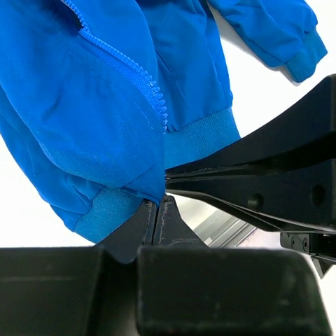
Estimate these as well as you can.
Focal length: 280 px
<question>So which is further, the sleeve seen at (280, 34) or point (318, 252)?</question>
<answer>sleeve seen at (280, 34)</answer>
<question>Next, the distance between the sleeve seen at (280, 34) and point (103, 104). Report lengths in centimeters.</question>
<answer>28</answer>
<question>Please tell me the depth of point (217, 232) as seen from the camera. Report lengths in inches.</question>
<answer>13</answer>
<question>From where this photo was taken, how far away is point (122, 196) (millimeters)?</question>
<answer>163</answer>
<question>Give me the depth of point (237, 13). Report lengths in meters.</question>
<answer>0.30</answer>
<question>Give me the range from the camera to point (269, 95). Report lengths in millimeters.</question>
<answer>356</answer>
